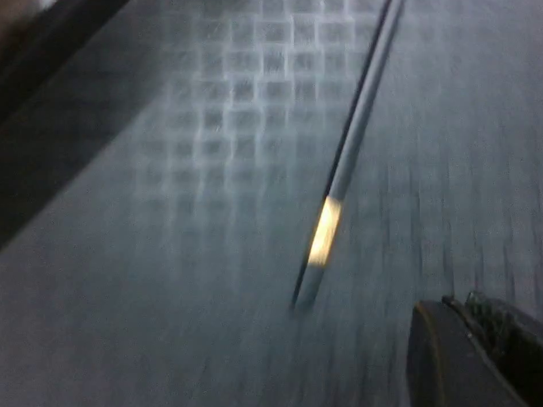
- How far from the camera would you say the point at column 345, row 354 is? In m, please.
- Around 0.190 m.
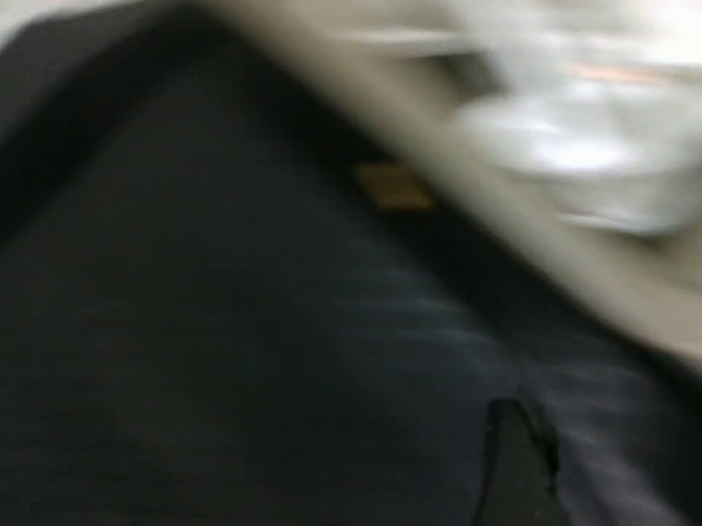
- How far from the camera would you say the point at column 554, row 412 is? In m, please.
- Around 0.236 m.
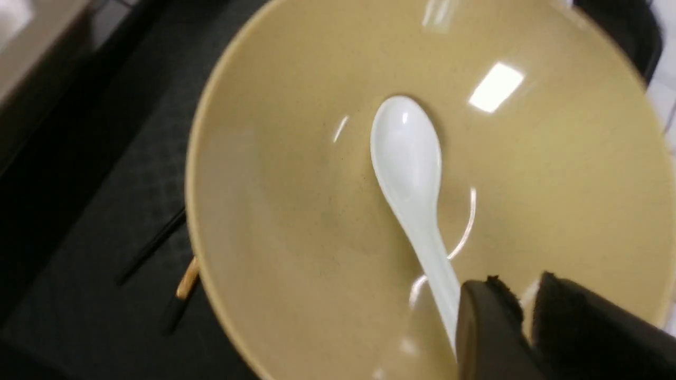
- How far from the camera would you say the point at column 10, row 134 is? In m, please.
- Around 0.262 m.
